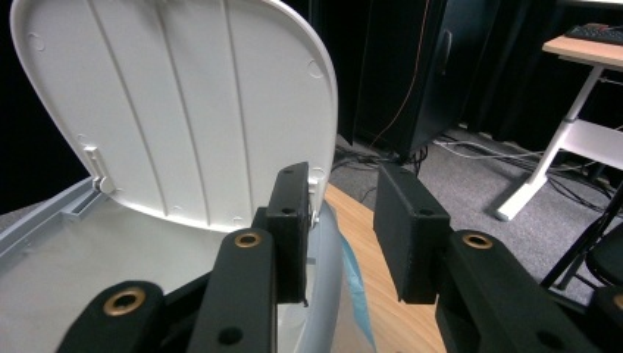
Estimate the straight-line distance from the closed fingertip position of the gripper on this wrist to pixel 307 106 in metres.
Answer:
0.059

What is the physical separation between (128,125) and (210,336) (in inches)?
6.89

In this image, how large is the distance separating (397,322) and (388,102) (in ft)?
4.296

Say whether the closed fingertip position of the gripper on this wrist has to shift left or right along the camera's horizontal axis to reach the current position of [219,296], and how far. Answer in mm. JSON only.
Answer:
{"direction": "left", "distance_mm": 24}

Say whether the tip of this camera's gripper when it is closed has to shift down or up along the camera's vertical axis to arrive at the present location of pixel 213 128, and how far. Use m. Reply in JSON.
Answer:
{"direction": "up", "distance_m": 0.033}

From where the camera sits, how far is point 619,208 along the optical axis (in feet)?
2.349

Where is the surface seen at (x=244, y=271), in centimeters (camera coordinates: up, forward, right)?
(-1.8, 6.0, -1.3)

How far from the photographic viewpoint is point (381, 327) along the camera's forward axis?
15.74 inches

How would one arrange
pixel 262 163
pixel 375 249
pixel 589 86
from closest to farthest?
pixel 262 163 → pixel 375 249 → pixel 589 86

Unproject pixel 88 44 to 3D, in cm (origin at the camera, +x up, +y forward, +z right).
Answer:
(6.5, 15.7, -11.0)

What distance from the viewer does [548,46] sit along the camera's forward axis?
3.451 feet

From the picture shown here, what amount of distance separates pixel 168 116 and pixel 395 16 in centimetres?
138.1

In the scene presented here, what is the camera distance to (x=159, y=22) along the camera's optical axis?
14.4 centimetres

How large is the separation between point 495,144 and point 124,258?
217.3 cm

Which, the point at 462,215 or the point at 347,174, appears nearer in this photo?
the point at 462,215

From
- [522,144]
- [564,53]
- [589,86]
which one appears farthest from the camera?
[522,144]

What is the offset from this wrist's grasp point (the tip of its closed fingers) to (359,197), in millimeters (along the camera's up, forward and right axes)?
(-98, 1428, 224)

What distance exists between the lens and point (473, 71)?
183.3 cm

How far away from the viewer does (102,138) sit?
7.75 inches

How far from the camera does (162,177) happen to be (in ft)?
0.684

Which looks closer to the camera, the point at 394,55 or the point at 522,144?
the point at 394,55

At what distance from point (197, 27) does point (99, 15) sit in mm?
49

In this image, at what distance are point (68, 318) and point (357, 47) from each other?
1500 mm

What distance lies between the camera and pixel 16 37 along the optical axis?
15.8 cm

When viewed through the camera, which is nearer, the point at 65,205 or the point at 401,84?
the point at 65,205

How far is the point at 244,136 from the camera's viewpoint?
175mm

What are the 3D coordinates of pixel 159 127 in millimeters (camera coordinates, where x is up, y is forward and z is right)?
(28, 183, -87)
